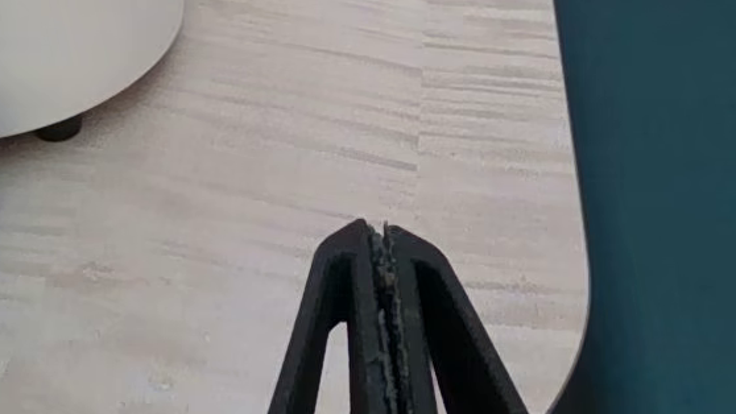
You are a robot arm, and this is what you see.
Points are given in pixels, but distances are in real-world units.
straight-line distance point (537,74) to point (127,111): 0.200 metres.
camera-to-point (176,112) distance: 0.380 metres.
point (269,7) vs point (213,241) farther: Point (269,7).
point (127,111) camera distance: 0.376 metres.
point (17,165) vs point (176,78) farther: Point (176,78).
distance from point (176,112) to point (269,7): 0.101 metres.
